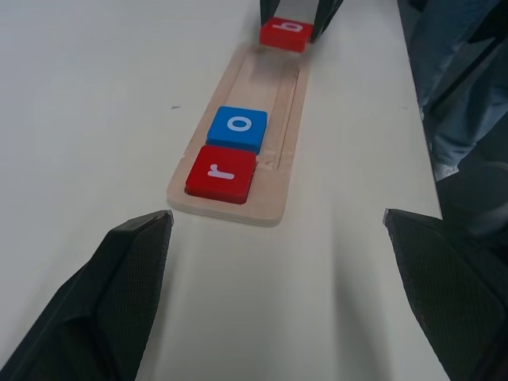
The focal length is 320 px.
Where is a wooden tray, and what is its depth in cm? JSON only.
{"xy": [263, 78], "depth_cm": 22.5}
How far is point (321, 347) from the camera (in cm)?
12.0
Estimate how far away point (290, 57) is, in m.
0.245
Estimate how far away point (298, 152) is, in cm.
18.4
